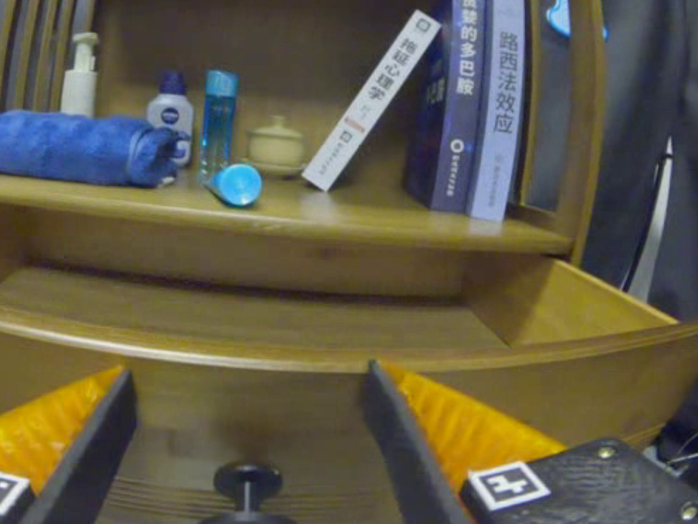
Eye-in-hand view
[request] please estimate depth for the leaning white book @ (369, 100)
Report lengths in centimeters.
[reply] 45.6 centimeters
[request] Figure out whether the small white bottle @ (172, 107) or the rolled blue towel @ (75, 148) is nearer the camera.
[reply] the rolled blue towel
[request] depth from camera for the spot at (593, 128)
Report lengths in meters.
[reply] 0.328 meters
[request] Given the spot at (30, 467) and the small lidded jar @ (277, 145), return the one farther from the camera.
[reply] the small lidded jar @ (277, 145)
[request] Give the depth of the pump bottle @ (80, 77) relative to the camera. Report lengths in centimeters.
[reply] 44.8 centimeters
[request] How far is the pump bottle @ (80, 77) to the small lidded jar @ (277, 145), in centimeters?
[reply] 26.6 centimeters
